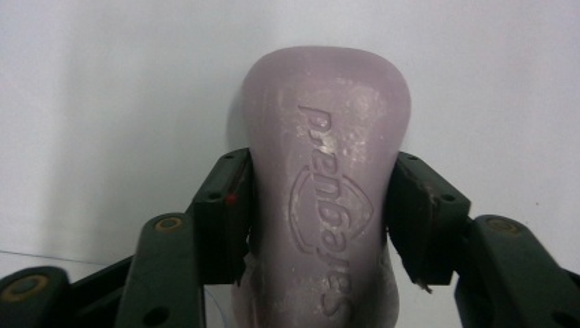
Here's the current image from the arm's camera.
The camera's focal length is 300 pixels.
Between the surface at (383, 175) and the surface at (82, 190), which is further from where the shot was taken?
It's the surface at (82, 190).

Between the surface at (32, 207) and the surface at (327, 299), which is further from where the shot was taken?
It's the surface at (32, 207).

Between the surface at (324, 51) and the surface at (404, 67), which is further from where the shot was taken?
It's the surface at (404, 67).

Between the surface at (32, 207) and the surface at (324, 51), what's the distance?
Around 11.7 cm.

